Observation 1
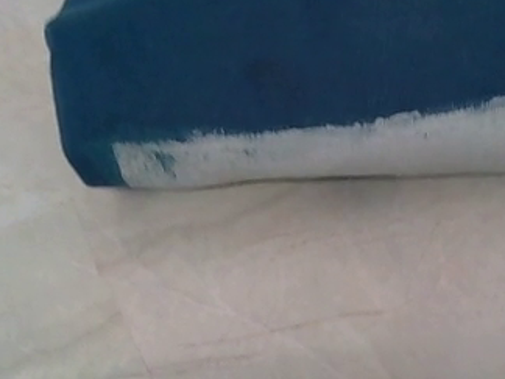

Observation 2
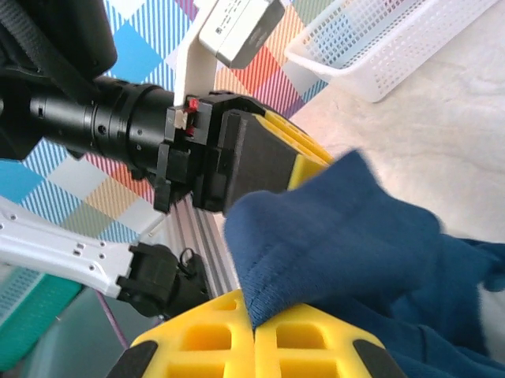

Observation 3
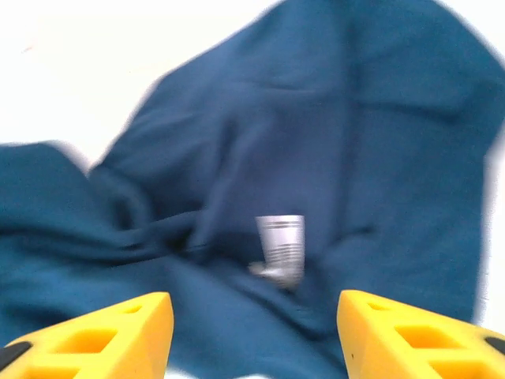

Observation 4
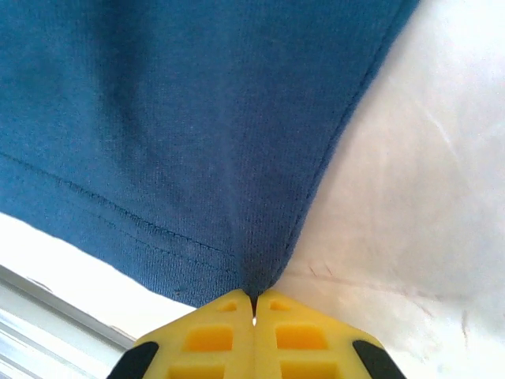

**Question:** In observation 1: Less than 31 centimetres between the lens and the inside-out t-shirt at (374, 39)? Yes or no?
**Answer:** yes

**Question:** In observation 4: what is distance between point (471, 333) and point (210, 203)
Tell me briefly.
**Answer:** 7.5 centimetres or so.

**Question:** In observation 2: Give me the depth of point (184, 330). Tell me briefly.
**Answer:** 6.7 centimetres or so.

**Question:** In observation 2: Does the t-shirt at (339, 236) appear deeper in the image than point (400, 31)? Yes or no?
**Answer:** no

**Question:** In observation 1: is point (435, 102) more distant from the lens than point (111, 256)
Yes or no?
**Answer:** no

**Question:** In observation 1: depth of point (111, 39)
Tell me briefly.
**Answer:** 20.3 centimetres, roughly.

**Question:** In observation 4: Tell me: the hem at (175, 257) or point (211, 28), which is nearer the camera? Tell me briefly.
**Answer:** That's point (211, 28).

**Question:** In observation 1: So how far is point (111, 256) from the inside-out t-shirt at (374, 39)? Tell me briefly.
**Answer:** About 11.0 centimetres, straight-line.

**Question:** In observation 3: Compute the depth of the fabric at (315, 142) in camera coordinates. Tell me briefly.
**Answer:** Depth: 23.2 centimetres.

